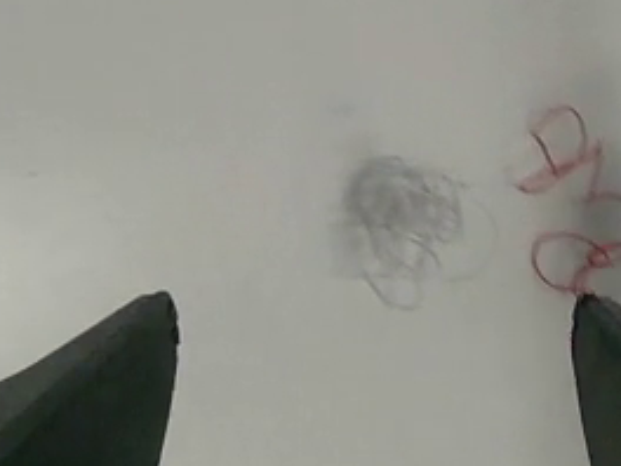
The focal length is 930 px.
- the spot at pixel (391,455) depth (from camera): 52.0 centimetres
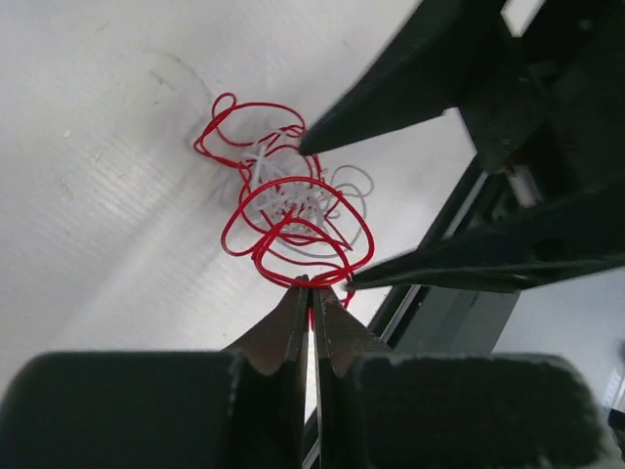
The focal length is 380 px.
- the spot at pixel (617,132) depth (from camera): 11.7 centimetres
